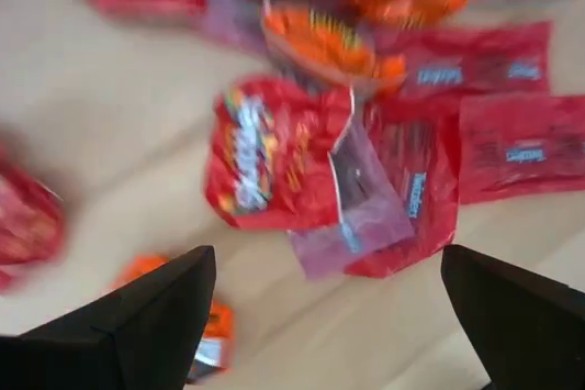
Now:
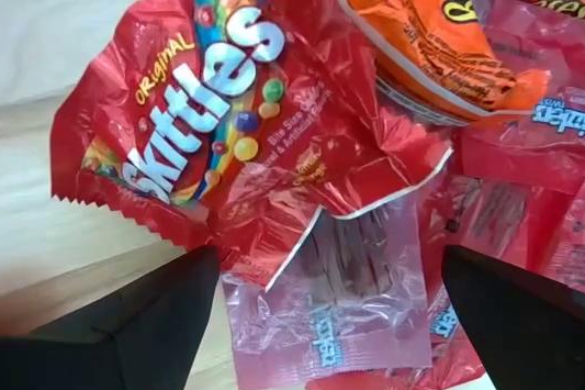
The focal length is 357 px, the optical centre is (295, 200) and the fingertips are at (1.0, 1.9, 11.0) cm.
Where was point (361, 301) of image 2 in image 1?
[360, 208]
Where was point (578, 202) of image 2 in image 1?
[462, 119]
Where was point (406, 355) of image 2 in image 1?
[398, 234]
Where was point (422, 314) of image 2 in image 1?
[399, 207]
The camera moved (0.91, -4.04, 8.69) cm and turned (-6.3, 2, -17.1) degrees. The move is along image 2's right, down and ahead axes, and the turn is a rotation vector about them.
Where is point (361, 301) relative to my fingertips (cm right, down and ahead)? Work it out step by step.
Match in image 1: (360, 208)
Lens distortion: small
Corrected for the turn = (360, 208) rotated by (6.3, -2, 17.1) degrees = (348, 186)
Shift in y = 186 - 301 = -115 px
Pixels from centre = 186 - 200 = -14 px
Depth = (focal length × move down - pixels from centre × move ahead) / shift = (357 × (-4.04) - (-14) × 8.69) / (-115) = (-1442.28 - (-121.66)) / (-115) = -1320.62 / (-115) = 11.5 cm
Right of the camera = (x - centre x) × depth / focal length = (361 - 295) × 11.5 / 357 = 2.1 cm
Down from the camera = (y - centre y) × depth / focal length = (301 - 200) × 11.5 / 357 = 3.3 cm
From the fingertips = (right, down, depth) - fingertips = (2.1, 3.3, 11.5) - (1.0, 1.9, 11.0) = (1.1, 1.4, 0.5) cm
Is that point where the fingertips would close? maybe
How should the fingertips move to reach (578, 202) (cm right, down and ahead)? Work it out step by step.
Match in image 1: (462, 119)
Lens distortion: small
Corrected for the turn = (462, 119) rotated by (6.3, -2, 17.1) degrees = (473, 131)
Shift in x = 473 - 578 = -105 px
Pixels from centre = 473 - 295 = 178 px
Depth = (focal length × move right - pixels from centre × move ahead) / shift = (357 × 0.91 - 178 × 8.69) / (-105) = (324.87 - 1546.82) / (-105) = -1221.95 / (-105) = 11.6 cm
Right of the camera ≈ 9.4 cm
Down from the camera ≈ 0.1 cm
From the fingertips = (right, down, depth) - fingertips = (9.4, 0.1, 11.6) - (1.0, 1.9, 11.0) = (8.4, -1.8, 0.6) cm
Is that point where the fingertips would close? no
